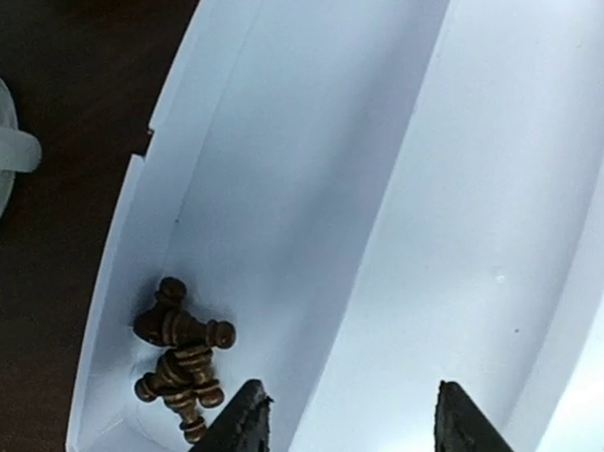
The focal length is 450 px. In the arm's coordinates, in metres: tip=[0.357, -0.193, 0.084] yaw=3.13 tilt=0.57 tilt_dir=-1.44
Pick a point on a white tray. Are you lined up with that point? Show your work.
White tray: at (522, 172)
Going straight down, the gripper lands at: (370, 335)
Error right in the image: about 0.059 m
Error up in the image: about 0.063 m
Image right, in the arm's axes = (cos(yaw), sin(yaw)) = (cos(3.13), sin(3.13)) = (-1.000, 0.012)
Image up, in the arm's axes = (-sin(yaw), cos(yaw)) = (-0.012, -1.000)
Move = error right * image right + error up * image up = 0.059 * (-1.000, 0.012) + 0.063 * (-0.012, -1.000) = (-0.060, -0.062) m
New position = tip + move = (0.357, -0.193) + (-0.060, -0.062) = (0.297, -0.255) m
Distance to move = sqrt((-0.060)^2 + (-0.062)^2) = 0.086 m
Lined up (within 0.02 m)? 0.086 >= 0.02, so no
